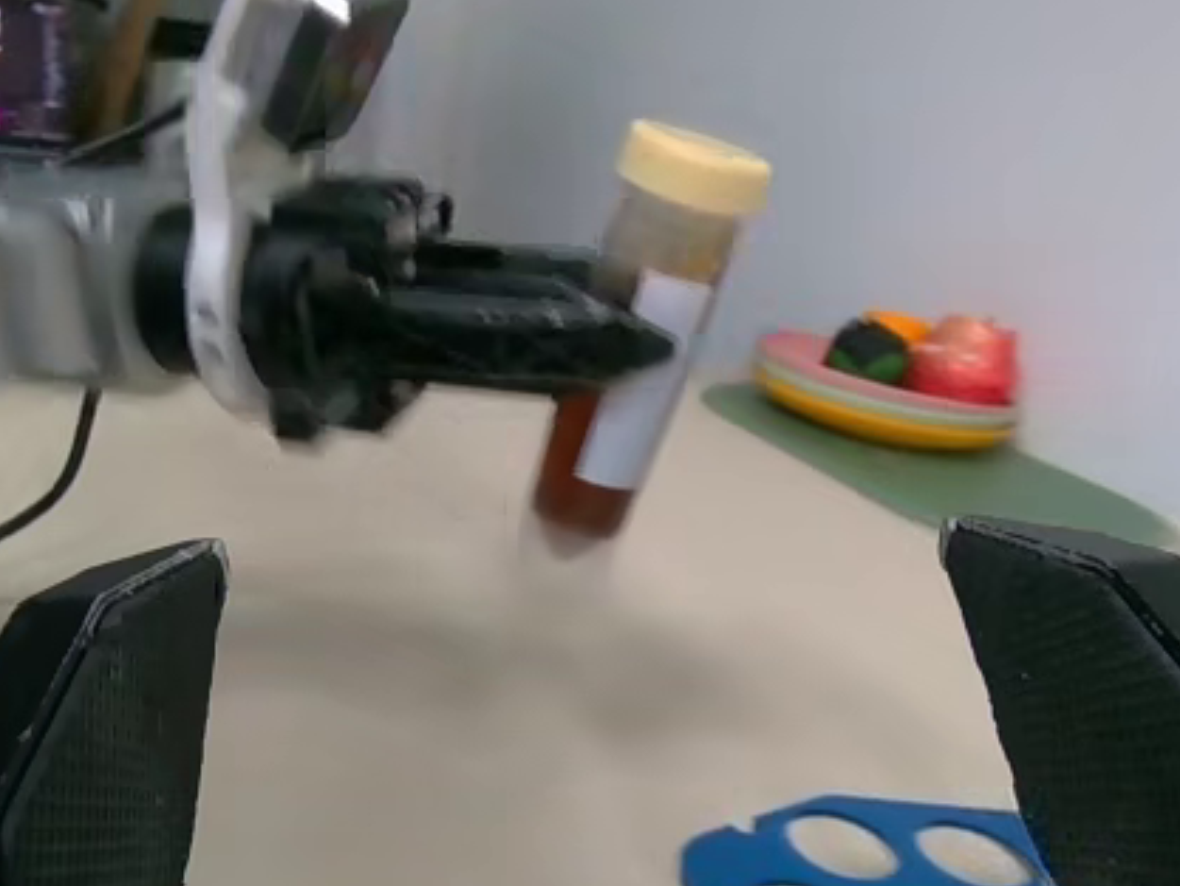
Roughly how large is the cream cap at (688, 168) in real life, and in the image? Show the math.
True size ≈ 4.1 cm
Opposite edges: (623, 150), (767, 191)
Size in pixels = sqrt((767 - 623)^2 + (191 - 150)^2) = 150 px
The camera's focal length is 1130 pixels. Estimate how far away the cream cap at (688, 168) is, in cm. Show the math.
Depth = focal length * true size / size in pixels = 1130 * 4.1 / 150 = 30.9 cm
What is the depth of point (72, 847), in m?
0.069
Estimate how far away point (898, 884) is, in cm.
28.8
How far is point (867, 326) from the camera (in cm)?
80.2
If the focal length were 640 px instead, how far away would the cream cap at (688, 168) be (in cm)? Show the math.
Depth = focal length * true size / size in pixels = 640 * 4.1 / 150 = 17.5 cm
